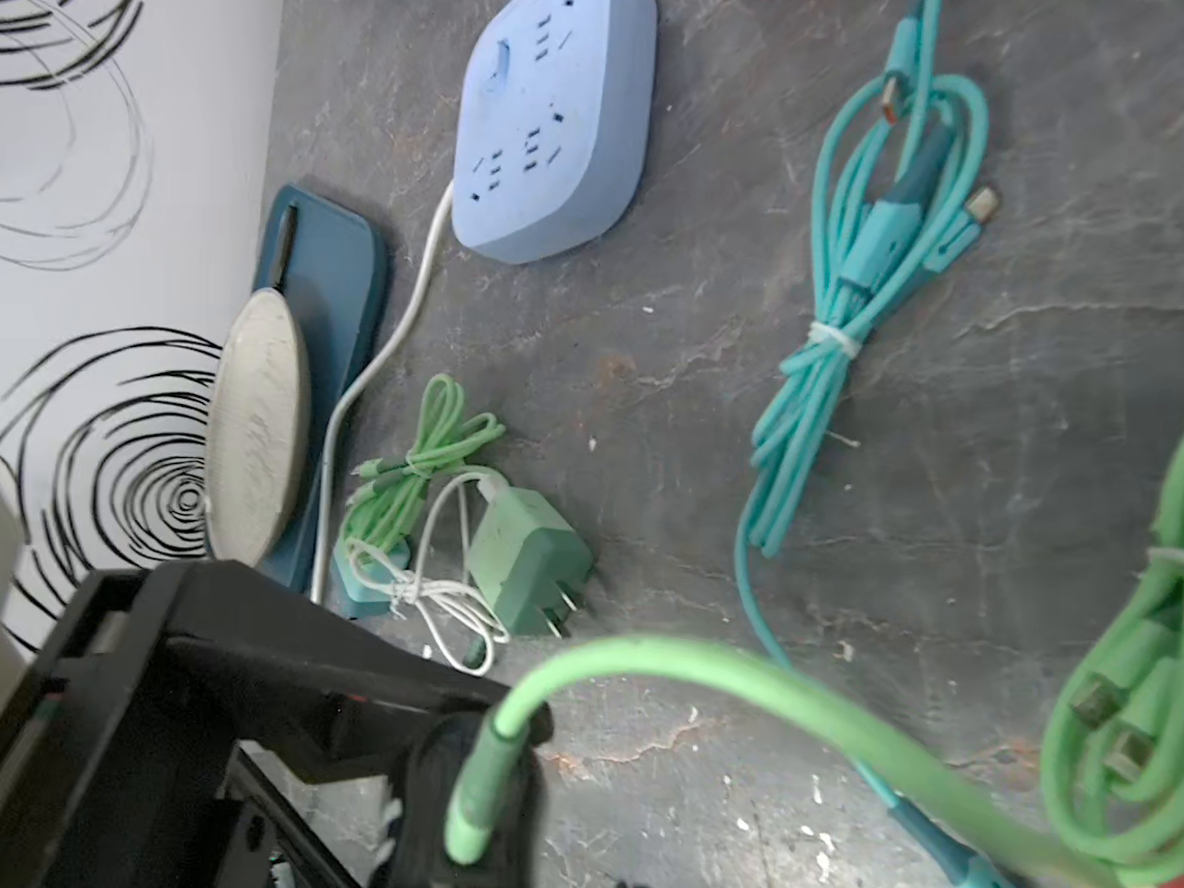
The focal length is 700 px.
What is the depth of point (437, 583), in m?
0.311
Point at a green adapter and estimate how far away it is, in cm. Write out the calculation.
Position in the image: (530, 556)
Opposite edges: (482, 517), (570, 612)
Apparent span = √((570 - 482)² + (612 - 517)²) = 129 px
True span ≈ 5.1 cm
Distance from the camera = focal length · true span / apparent span = 700 · 5.1 / 129 = 27.7 cm
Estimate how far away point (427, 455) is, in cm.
33.0
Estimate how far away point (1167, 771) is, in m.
0.117
